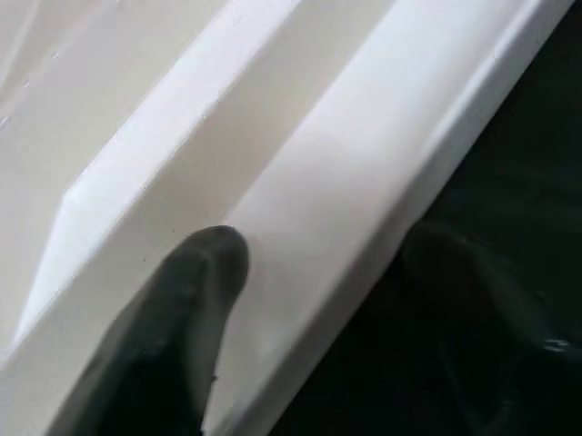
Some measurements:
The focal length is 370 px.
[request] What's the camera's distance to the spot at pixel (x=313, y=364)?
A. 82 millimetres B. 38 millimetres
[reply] A.
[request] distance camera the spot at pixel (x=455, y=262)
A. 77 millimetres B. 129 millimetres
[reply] A.
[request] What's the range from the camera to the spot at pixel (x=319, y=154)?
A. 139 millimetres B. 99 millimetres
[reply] A.
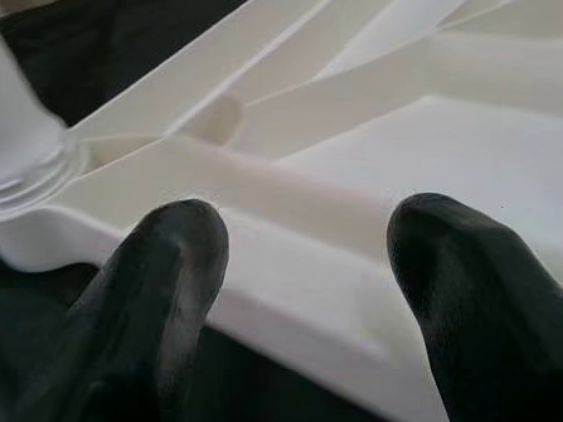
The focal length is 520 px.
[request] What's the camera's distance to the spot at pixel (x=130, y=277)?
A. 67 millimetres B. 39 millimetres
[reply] A.
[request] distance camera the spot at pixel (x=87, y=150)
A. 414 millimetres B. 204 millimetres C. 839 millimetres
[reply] B.
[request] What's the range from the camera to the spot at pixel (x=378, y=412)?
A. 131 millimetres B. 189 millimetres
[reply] A.
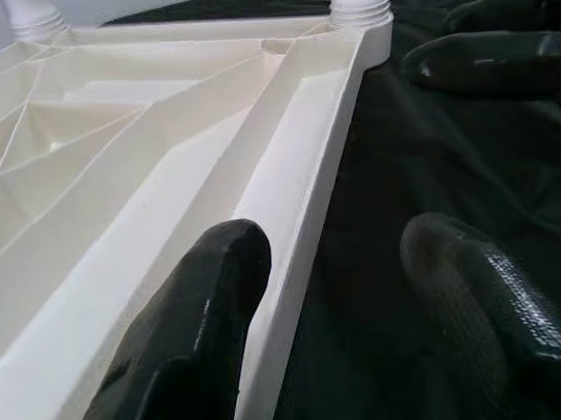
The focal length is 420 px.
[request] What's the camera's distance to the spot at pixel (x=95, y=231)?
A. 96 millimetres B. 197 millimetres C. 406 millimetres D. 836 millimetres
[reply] B.
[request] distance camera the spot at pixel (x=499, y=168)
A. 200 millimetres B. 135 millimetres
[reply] A.
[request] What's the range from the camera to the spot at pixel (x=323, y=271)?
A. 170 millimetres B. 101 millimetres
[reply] A.
